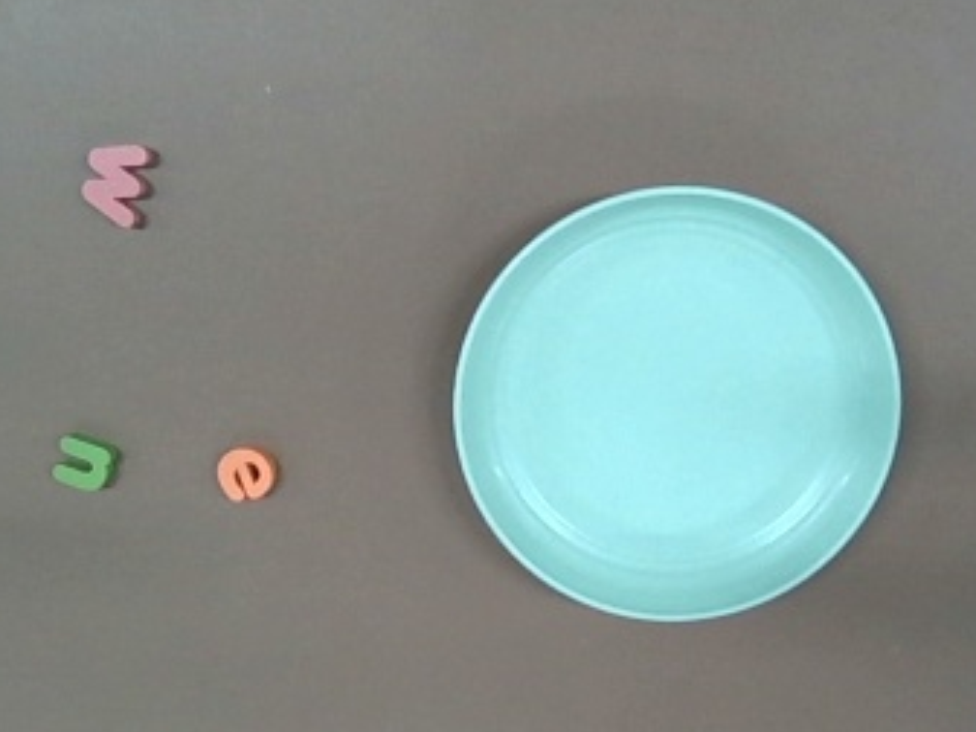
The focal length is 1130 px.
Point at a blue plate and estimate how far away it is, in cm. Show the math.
Location: (678, 381)
Opposite edges: (520, 561), (834, 247)
Apparent size = √((834 − 520)² + (561 − 247)²) = 444 px
Actual size ≈ 19.8 cm
Distance from the camera = focal length × actual size / apparent size = 1130 × 19.8 / 444 = 50.4 cm
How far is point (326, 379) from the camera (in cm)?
52.0
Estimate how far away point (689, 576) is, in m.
0.538
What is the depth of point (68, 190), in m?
0.493
